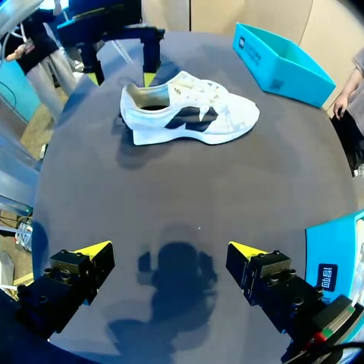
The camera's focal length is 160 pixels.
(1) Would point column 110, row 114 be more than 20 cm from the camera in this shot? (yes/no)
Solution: Yes
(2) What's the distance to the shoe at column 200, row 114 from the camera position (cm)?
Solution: About 26.2 cm from the camera.
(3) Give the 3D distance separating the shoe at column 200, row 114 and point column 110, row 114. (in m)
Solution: Somewhere around 0.241 m.
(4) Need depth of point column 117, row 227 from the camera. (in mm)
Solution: About 264 mm.
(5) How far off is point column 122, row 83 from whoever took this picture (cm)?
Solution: The depth is 40.2 cm.
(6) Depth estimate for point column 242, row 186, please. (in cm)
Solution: 29.4 cm.
